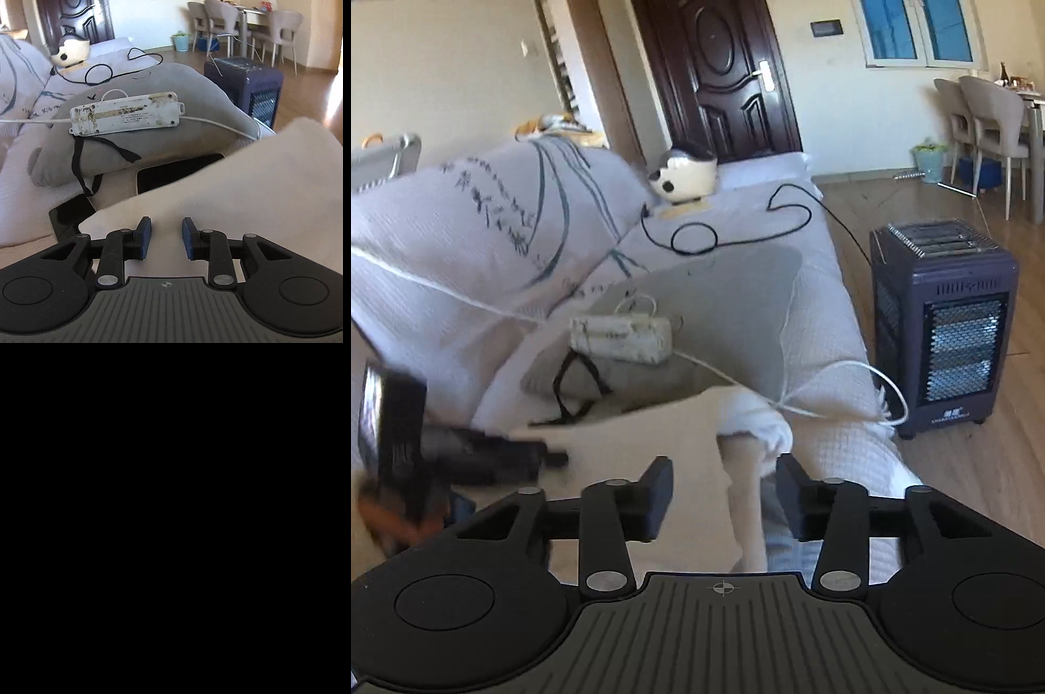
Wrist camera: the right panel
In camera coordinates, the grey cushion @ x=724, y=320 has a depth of 0.493 m.
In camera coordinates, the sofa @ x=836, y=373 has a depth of 0.465 m.
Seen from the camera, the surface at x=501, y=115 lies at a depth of 1.182 m.
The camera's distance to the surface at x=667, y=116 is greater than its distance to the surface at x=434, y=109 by 2.026 m.
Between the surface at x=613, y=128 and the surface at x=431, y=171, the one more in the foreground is the surface at x=431, y=171.
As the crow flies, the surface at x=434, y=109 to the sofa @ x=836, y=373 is 1.320 m.
